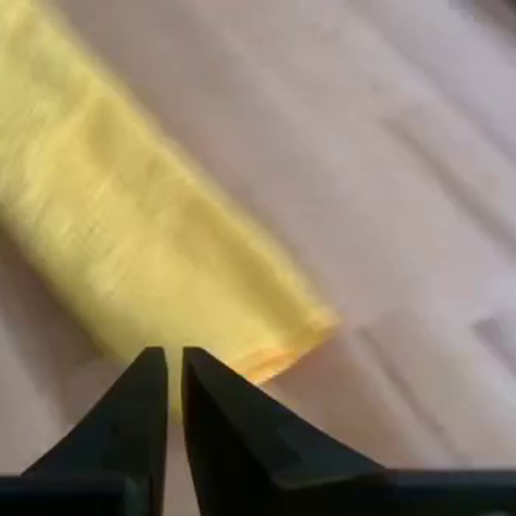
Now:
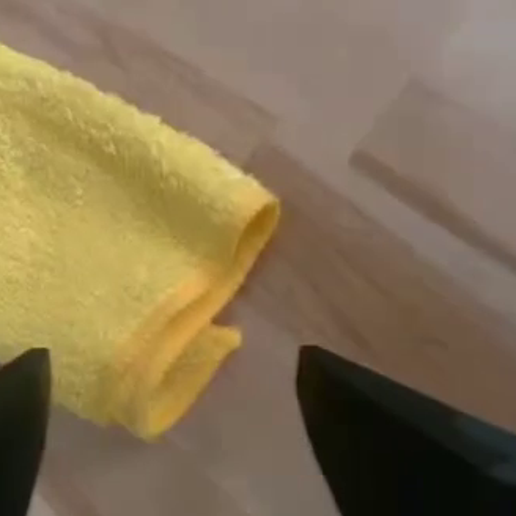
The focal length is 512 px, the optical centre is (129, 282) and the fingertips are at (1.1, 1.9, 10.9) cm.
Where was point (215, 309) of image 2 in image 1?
[276, 373]
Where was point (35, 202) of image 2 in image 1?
[175, 254]
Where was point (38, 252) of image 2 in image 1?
[169, 283]
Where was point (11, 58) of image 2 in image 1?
[186, 174]
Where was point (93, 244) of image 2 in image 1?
[211, 297]
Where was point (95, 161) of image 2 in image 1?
[227, 253]
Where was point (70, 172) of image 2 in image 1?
[207, 250]
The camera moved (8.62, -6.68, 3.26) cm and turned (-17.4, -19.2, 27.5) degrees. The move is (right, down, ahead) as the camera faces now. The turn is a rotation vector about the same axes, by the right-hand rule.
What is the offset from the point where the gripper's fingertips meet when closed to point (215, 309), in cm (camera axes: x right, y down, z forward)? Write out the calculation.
In image 1: (276, 373)
Lens distortion: small
With the camera's turn undone = (276, 373) rotated by (17.4, 19.2, -27.5) degrees = (481, 82)
Parallax in x = 481 - 215 = 266 px
Pixels from centre = 481 - 129 = 352 px
Depth = (focal length * move right - pixels from centre * move ahead) / parallax = (512 * 8.62 - 352 * 3.26) / 266 = (4413.44 - 1147.52) / 266 = 3265.92 / 266 = 12.3 cm
Right of the camera = (x - centre x) * depth / focal length = (215 - 129) * 12.3 / 512 = 2.1 cm
Down from the camera = (y - centre y) * depth / focal length = (309 - 282) * 12.3 / 512 = 0.6 cm
From the fingertips = (right, down, depth) - fingertips = (2.1, 0.6, 12.3) - (1.1, 1.9, 10.9) = (1.0, -1.3, 1.4) cm
Between the fingers? no
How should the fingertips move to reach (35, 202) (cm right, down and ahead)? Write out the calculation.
In image 1: (175, 254)
Lens distortion: small
With the camera's turn undone = (175, 254) rotated by (17.4, 19.2, -27.5) degrees = (302, 18)
Parallax in x = 302 - 35 = 267 px
Pixels from centre = 302 - 129 = 173 px
Depth = (focal length * move right - pixels from centre * move ahead) / parallax = (512 * 8.62 - 173 * 3.26) / 267 = (4413.44 - 563.98) / 267 = 3849.46 / 267 = 14.4 cm
Right of the camera = (x - centre x) * depth / focal length = (35 - 129) * 14.4 / 512 = -2.6 cm
Down from the camera = (y - centre y) * depth / focal length = (202 - 282) * 14.4 / 512 = -2.2 cm
From the fingertips = (right, down, depth) - fingertips = (-2.6, -2.2, 14.4) - (1.1, 1.9, 10.9) = (-3.7, -4.1, 3.5) cm
Between the fingers? no
